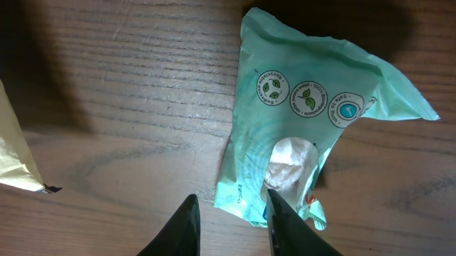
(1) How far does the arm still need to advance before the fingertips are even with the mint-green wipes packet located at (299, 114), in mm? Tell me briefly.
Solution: I'd say 20 mm.
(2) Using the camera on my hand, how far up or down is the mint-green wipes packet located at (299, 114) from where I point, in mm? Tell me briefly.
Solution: Nudge it 35 mm up.
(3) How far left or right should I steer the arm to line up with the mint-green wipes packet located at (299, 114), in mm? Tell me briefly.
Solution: Approximately 31 mm right.
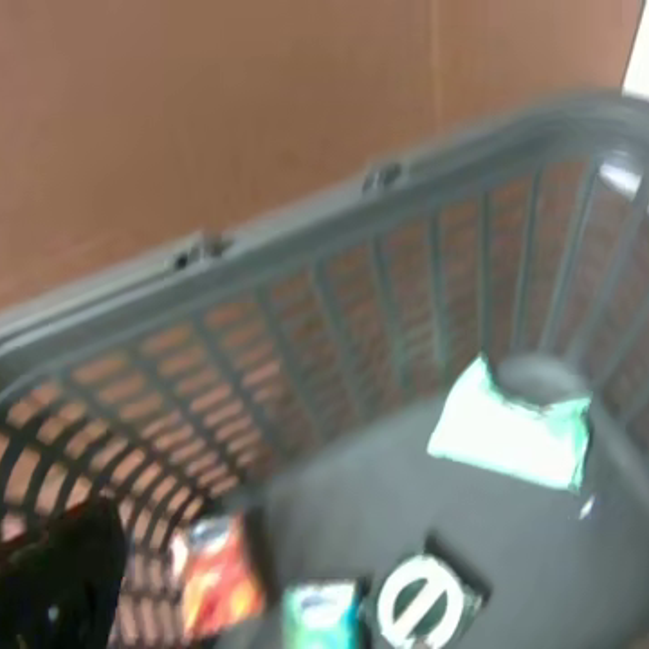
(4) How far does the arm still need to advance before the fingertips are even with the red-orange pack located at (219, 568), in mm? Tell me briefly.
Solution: I'd say 228 mm.
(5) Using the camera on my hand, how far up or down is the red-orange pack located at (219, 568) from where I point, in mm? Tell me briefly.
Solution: Nudge it 270 mm down.
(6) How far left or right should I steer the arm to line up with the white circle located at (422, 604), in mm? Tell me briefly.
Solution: Approximately 17 mm right.
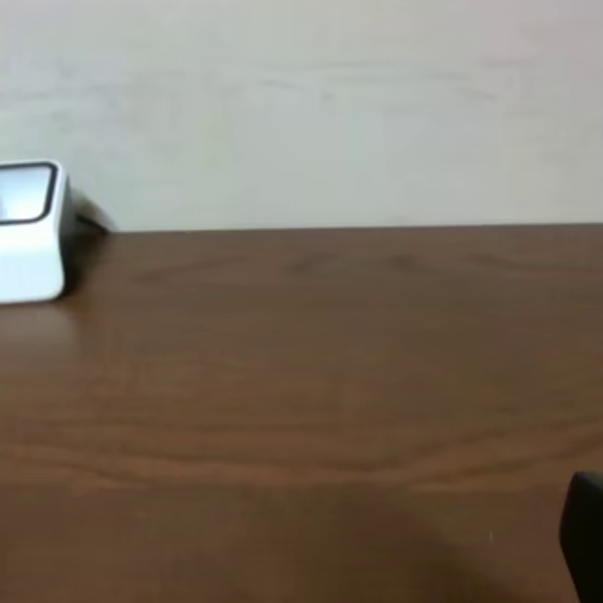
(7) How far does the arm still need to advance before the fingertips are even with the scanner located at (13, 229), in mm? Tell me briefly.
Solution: I'd say 386 mm.
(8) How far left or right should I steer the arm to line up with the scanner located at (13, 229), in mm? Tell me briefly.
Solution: Approximately 179 mm left.
